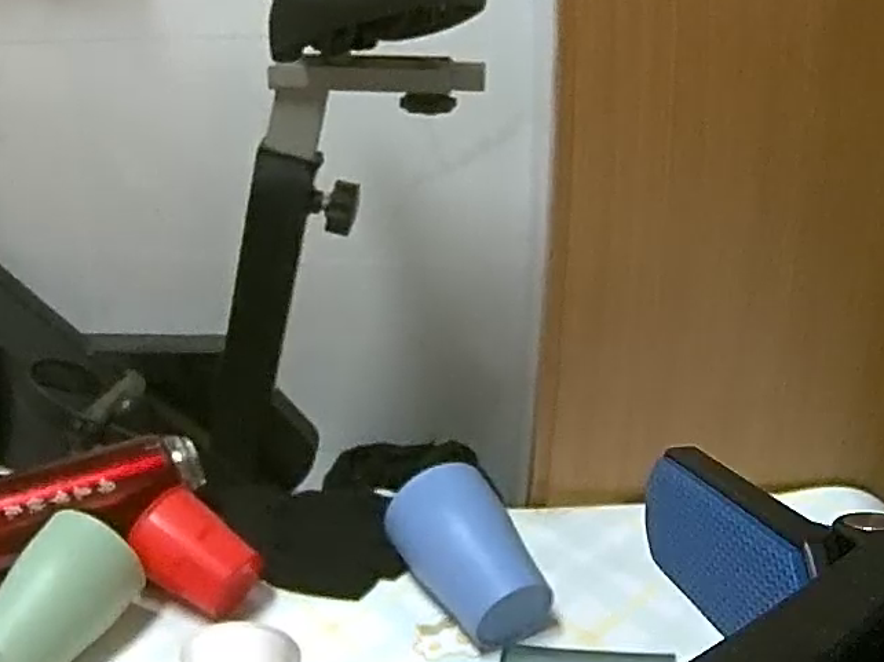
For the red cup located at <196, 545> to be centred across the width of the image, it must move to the right.
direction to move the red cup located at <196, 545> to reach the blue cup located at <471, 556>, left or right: right
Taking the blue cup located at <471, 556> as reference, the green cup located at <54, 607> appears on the left side in the photo.
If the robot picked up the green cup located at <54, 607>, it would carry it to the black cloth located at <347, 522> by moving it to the right in the frame.
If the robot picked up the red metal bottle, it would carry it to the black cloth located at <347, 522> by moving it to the right in the frame.
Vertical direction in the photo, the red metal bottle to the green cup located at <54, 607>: down.
